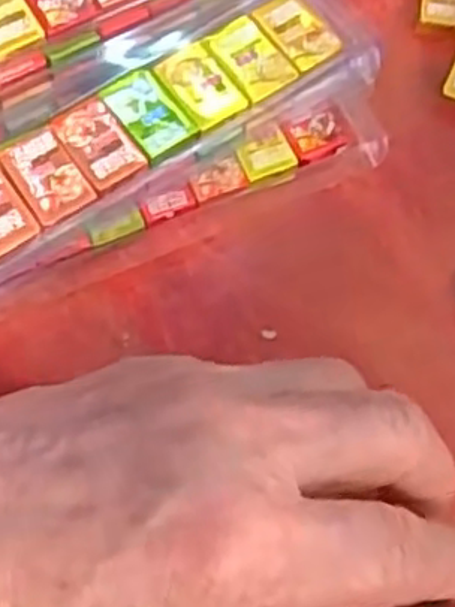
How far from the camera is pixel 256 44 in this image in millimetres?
261

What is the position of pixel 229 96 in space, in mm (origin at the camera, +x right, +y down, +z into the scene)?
(0, -57, 252)

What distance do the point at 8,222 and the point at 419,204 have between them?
12.7 cm

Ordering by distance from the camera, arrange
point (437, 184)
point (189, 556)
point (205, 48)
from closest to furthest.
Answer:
point (189, 556) → point (205, 48) → point (437, 184)

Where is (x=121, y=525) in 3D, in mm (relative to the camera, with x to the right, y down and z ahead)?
(-20, 42, 174)

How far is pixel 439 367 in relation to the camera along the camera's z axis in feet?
0.88

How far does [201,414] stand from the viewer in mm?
186

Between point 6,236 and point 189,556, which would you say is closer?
point 189,556

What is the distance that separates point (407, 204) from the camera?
0.934 ft

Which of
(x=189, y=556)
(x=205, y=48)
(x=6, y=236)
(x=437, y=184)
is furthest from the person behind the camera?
(x=437, y=184)

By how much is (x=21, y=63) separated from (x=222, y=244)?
7.8 cm

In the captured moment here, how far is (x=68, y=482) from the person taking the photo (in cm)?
18.1

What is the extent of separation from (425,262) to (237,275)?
0.187ft

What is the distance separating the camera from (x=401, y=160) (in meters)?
0.29

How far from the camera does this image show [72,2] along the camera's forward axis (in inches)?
9.86

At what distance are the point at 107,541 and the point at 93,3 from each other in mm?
152

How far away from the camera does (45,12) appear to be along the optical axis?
0.25 metres

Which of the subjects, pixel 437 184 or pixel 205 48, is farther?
pixel 437 184

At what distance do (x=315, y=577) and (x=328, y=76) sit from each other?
15.3cm

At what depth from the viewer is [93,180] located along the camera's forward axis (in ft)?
0.79

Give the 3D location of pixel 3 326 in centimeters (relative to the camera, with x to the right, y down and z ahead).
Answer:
(-6.3, 0.7, 25.5)

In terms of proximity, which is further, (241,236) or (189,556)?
(241,236)

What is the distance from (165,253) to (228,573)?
0.389 feet
